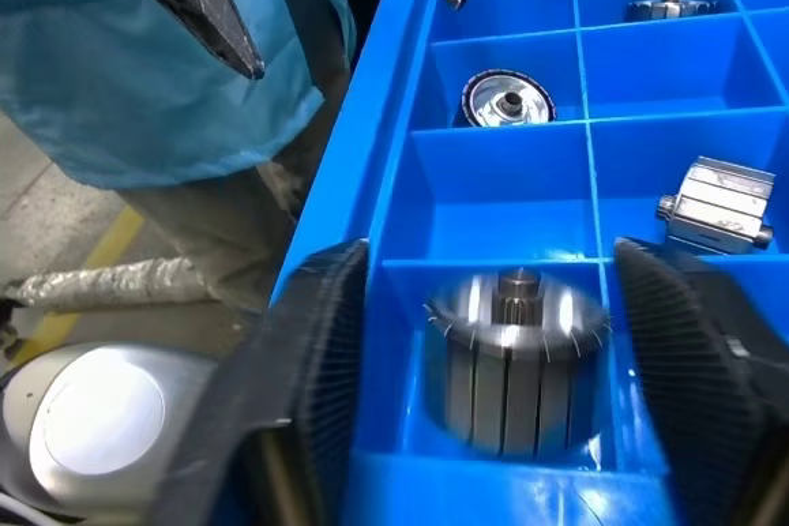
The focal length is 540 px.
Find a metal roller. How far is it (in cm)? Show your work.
Location: (515, 338)
Opposite edges: (517, 269), (517, 455)
Span in pixels = 455 - 269 = 186 px
Real span ≈ 3.5 cm
Distance = focal length · real span / span in pixels = 540 · 3.5 / 186 = 10.2 cm
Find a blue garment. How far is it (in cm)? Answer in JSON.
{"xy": [106, 82], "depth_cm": 42.4}
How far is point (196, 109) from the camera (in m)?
0.47
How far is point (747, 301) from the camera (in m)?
0.07
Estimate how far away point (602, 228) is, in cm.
17.1
